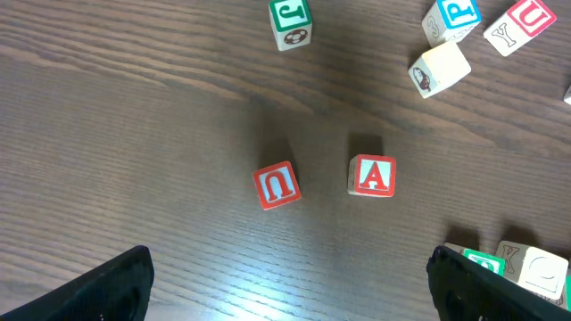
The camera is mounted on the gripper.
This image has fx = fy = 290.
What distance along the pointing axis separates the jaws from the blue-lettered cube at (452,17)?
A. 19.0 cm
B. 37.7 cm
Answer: A
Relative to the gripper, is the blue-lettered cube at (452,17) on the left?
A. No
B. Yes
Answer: A
